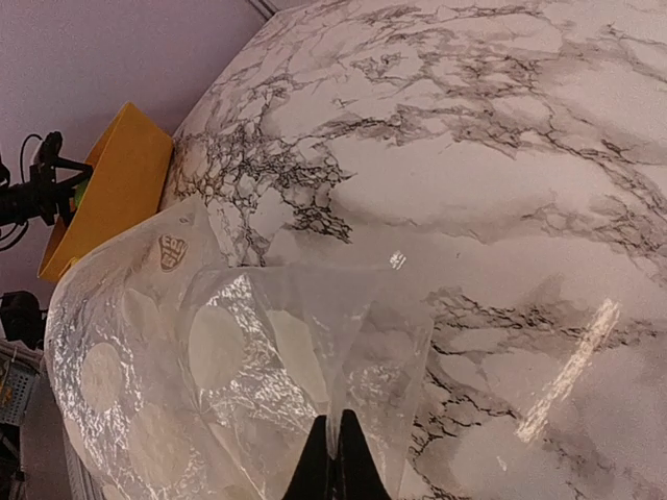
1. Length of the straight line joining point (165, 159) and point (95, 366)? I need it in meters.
I get 0.454 metres.
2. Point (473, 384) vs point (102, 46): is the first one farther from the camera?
No
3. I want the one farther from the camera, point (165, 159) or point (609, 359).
I'd go with point (165, 159).
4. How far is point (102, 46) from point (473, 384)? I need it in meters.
My estimate is 0.778 metres.
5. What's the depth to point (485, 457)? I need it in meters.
That's 0.134 metres.
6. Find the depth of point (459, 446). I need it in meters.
0.144 metres from the camera.
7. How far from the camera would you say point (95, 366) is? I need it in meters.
Point (95, 366) sits about 0.161 metres away.
